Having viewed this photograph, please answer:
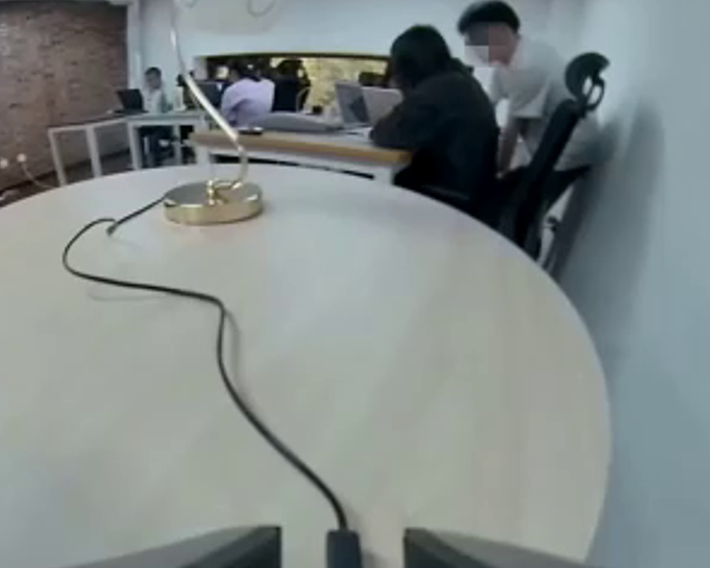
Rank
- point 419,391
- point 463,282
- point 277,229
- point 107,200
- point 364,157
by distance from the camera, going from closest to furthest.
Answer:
point 419,391 < point 463,282 < point 277,229 < point 107,200 < point 364,157

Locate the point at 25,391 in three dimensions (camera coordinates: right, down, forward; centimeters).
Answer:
(-23.0, 6.4, 18.9)

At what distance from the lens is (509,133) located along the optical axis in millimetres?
1558

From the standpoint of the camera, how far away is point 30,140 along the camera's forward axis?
11.527ft

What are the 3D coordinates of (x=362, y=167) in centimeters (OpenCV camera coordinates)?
(2.3, -36.6, 113.9)

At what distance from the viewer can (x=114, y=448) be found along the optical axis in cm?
16.5

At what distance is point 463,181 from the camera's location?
1262mm

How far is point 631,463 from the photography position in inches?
21.57

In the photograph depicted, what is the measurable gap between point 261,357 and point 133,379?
3.56 inches

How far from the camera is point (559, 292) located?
0.412 m

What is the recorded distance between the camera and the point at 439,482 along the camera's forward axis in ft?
0.568

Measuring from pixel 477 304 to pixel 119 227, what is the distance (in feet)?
1.550

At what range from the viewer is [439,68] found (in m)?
1.219

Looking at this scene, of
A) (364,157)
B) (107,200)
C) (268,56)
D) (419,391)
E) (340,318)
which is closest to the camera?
(419,391)

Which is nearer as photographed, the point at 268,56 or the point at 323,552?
the point at 323,552

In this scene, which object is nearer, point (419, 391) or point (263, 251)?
point (419, 391)

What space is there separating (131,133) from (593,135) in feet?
10.151

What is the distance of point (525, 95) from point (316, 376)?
166.7 cm

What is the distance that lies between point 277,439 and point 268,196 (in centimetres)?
49.9

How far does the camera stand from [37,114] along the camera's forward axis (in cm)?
351.9

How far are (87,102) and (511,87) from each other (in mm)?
5223

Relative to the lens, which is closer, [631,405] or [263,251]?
[263,251]

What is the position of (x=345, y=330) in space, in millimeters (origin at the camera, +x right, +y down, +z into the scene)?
(-8, 37, 288)
